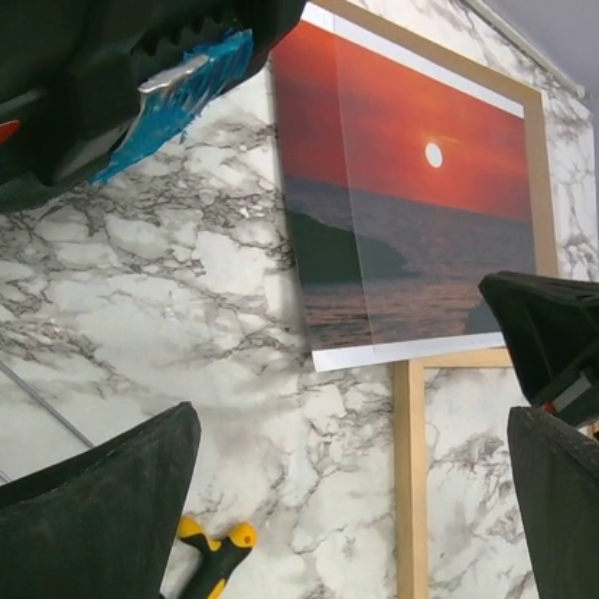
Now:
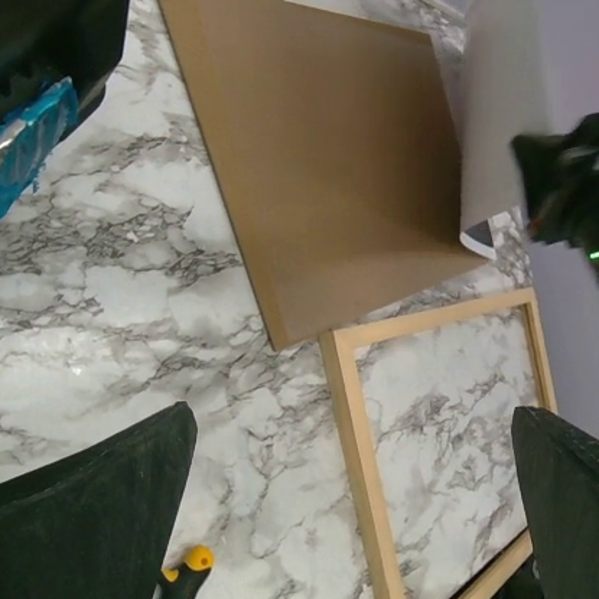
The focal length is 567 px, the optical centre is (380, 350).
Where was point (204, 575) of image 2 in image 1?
[244, 553]
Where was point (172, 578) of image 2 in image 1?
[214, 547]
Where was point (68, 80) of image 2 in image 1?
[250, 31]
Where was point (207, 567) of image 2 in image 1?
[248, 546]
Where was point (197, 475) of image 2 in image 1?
[255, 455]
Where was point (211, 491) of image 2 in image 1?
[266, 473]
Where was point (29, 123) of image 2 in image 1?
[211, 59]
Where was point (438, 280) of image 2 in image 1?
hidden
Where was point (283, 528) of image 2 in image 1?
[325, 530]
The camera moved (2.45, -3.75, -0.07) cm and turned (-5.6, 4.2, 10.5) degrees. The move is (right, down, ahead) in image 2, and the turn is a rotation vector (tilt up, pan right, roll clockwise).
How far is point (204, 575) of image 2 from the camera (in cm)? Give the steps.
Match in image 1: (244, 553)
Lens distortion: small
Corrected for the turn = (244, 553) rotated by (5.6, -4.2, -10.5) degrees = (239, 520)
Disparity in y = 520 - 575 = -55 px
Pixels from centre = 520 - 350 = 170 px
Depth = (focal length × move down - pixels from centre × move ahead) / disparity = (567 × (-3.75) - 170 × (-0.07)) / (-55) = (-2126.25 - (-11.9)) / (-55) = -2114.35 / (-55) = 38.4 cm
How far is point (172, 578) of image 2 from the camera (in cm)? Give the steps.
Match in image 1: (214, 547)
Lens distortion: small
Corrected for the turn = (214, 547) rotated by (5.6, -4.2, -10.5) degrees = (208, 521)
Disparity in y = 521 - 578 = -57 px
Pixels from centre = 521 - 350 = 171 px
Depth = (focal length × move down - pixels from centre × move ahead) / disparity = (567 × (-3.75) - 171 × (-0.07)) / (-57) = (-2126.25 - (-11.97)) / (-57) = -2114.28 / (-57) = 37.1 cm
